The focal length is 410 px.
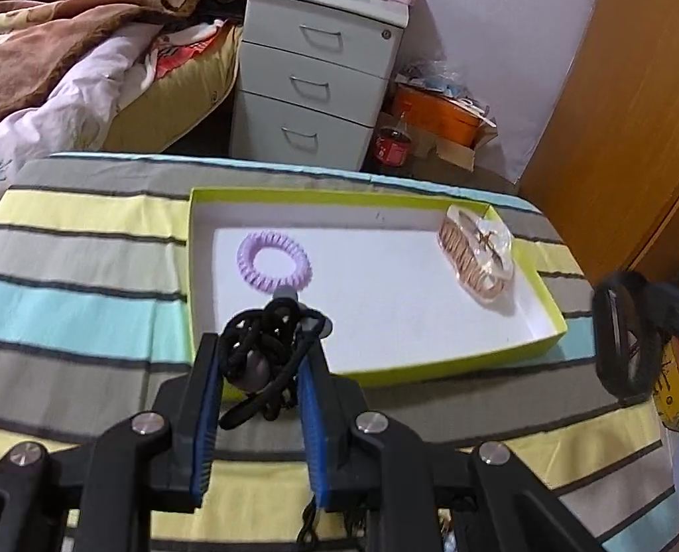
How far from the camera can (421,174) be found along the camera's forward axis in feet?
4.325

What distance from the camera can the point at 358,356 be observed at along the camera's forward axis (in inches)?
10.29

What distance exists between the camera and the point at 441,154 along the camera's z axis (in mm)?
1200

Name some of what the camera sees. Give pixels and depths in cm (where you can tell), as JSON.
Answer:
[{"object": "grey bead", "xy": [263, 353], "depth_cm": 11.5}, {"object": "orange wardrobe", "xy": [674, 48]}, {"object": "shallow yellow-green tray", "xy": [462, 367], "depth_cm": 26.0}, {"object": "striped cloth", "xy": [64, 287], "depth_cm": 22.5}, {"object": "purple coil hair tie", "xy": [274, 262]}]

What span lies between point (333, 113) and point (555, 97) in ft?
2.940

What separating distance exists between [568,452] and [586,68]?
4.133 ft

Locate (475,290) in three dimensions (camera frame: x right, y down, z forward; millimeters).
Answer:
(114, 14, 328)

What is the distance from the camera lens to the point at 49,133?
16.43 inches

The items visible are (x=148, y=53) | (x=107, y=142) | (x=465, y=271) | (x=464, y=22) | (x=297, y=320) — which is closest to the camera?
(x=297, y=320)

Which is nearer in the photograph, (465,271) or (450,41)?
(465,271)

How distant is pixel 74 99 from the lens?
18.04 inches

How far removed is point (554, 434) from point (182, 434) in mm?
289

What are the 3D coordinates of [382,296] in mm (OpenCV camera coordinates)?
(33, 15, 303)

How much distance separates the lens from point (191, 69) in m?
0.793

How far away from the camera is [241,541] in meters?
0.168

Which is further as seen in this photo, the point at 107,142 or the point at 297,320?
the point at 107,142

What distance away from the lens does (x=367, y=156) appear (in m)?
1.201

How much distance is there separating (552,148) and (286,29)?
0.953m
